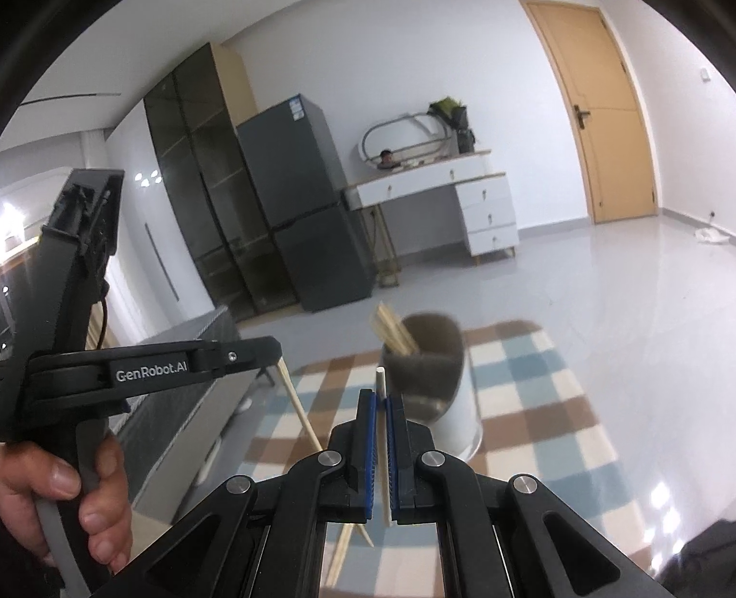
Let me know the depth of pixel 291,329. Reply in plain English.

In this image, the depth of pixel 291,329 is roughly 1.921 metres.

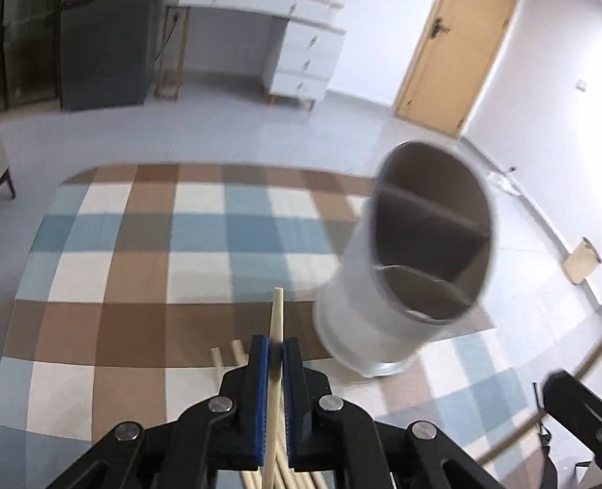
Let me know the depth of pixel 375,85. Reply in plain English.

In this image, the depth of pixel 375,85 is roughly 2.171 metres.

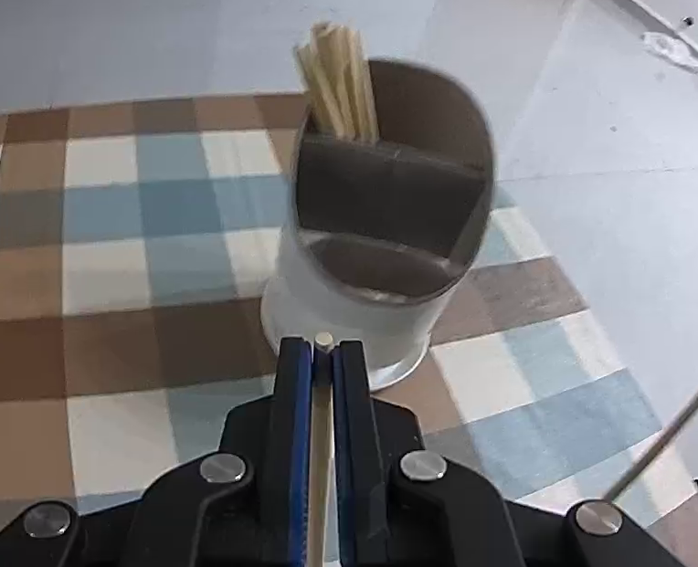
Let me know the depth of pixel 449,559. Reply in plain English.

In this image, the depth of pixel 449,559 is roughly 0.065 metres.

